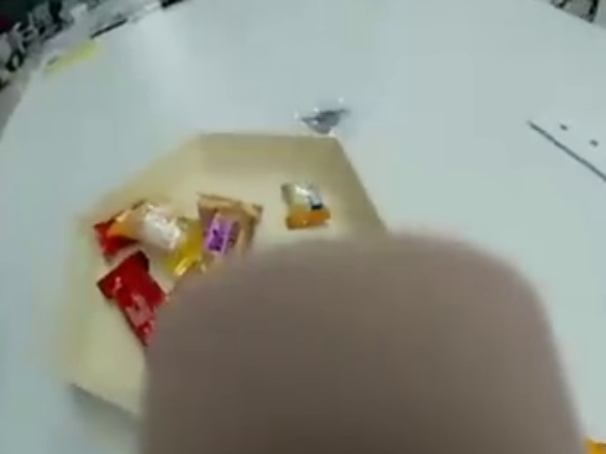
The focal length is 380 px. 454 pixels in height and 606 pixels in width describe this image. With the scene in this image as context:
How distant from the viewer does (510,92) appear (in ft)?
1.12

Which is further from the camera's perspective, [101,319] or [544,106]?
[544,106]

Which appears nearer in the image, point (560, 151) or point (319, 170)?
point (319, 170)

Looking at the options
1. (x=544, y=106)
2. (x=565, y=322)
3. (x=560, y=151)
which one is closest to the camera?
(x=565, y=322)

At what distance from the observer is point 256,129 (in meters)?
0.33

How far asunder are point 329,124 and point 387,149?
0.05 m

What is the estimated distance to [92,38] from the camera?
822 millimetres

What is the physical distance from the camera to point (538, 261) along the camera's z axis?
0.646 ft

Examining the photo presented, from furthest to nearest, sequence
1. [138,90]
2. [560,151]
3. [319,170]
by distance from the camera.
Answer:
[138,90] > [560,151] > [319,170]

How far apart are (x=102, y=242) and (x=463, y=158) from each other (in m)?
0.27

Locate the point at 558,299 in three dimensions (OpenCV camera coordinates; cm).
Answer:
(14.4, 3.9, 17.7)

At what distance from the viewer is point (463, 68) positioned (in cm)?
38.6

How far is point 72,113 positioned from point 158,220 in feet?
1.25

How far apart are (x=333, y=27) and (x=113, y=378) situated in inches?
20.87

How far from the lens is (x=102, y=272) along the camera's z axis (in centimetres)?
22.9

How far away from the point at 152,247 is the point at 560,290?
249 millimetres

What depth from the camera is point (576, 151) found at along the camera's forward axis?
10.42 inches

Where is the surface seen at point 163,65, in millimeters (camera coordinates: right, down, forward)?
(-215, -244, 508)

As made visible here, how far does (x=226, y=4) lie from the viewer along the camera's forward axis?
759 millimetres

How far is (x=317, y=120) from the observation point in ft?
1.01

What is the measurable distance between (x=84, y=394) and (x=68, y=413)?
0.02 metres

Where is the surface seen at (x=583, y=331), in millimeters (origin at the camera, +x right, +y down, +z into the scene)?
(153, 55, 161)

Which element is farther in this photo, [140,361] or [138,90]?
[138,90]
